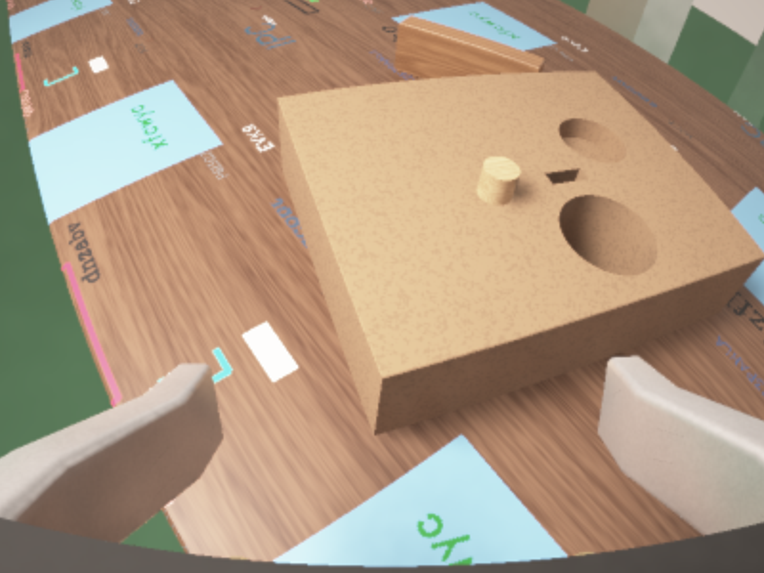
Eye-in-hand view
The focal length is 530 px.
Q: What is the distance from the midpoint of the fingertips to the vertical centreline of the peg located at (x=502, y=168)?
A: 13.0 centimetres
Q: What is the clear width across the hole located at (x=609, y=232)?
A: 4.9 centimetres
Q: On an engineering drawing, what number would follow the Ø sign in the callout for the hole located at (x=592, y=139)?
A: 4.0 centimetres
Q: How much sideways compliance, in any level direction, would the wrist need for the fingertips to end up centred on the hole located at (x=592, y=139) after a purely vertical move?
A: 20.6 centimetres
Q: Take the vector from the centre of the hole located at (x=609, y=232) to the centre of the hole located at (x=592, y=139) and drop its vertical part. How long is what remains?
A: 7.2 centimetres
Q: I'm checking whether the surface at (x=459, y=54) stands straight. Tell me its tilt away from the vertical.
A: 0 degrees
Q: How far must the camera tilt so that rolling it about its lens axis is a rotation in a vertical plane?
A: 52 degrees
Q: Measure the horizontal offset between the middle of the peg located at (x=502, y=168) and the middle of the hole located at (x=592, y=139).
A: 8.3 centimetres
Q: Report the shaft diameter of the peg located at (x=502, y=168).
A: 1.6 centimetres
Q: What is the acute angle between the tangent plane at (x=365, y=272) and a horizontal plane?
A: 0 degrees
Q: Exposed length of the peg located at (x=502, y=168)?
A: 1.5 centimetres
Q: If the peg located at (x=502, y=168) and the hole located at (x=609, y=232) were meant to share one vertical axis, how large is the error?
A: 5.5 centimetres
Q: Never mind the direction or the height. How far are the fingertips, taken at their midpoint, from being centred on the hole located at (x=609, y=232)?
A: 14.2 centimetres
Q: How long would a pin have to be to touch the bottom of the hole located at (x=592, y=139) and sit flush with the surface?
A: 1.4 centimetres
